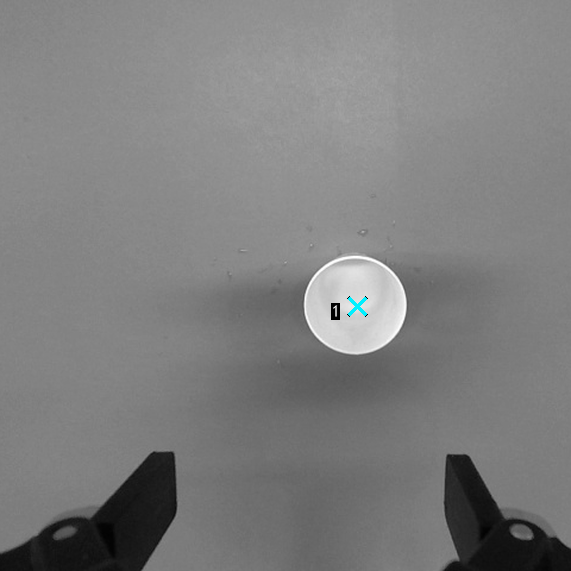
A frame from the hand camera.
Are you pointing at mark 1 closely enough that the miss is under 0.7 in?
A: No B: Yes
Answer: A
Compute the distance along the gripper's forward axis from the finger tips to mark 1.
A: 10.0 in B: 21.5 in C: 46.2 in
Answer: A
